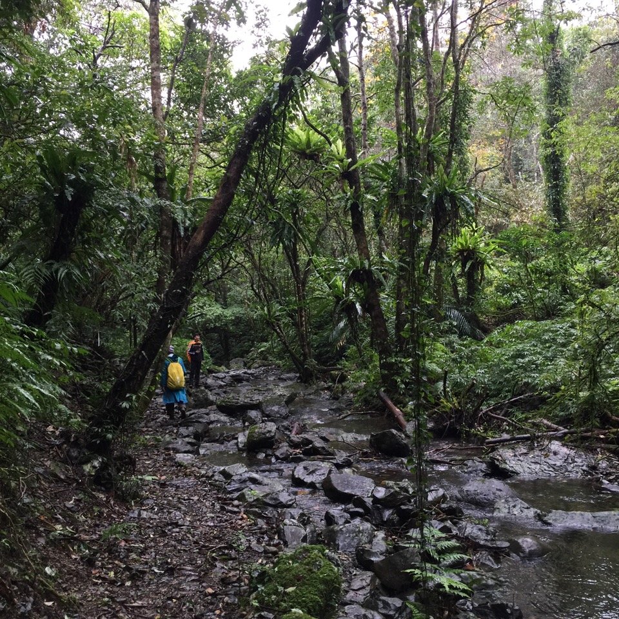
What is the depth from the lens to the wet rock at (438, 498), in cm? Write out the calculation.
Opposite edges: (427, 497), (447, 497)
Actual size across the view ~ 22.0 cm
Size in pixels = 447 - 427 = 20 px
Focal length ~ 480 px
Depth = focal length * actual size / size in pixels = 480 * 22.0 / 20 = 528.0 cm
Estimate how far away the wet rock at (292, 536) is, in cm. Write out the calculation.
Opposite edges: (291, 520), (291, 549)
Actual size across the view ~ 27.0 cm
Size in pixels = 549 - 520 = 29 px
Depth = focal length * actual size / size in pixels = 480 * 27.0 / 29 = 446.9 cm
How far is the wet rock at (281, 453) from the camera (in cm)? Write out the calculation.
Opposite edges: (276, 458), (289, 446)
Actual size across the view ~ 28.5 cm
Size in pixels = sqrt((289 - 276)**2 + (458 - 446)**2) = 18 px
Depth = focal length * actual size / size in pixels = 480 * 28.5 / 18 = 760.0 cm
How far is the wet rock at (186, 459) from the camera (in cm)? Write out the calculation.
Opposite edges: (174, 459), (195, 459)
Actual size across the view ~ 32.1 cm
Size in pixels = 195 - 174 = 21 px
Depth = focal length * actual size / size in pixels = 480 * 32.1 / 21 = 733.7 cm
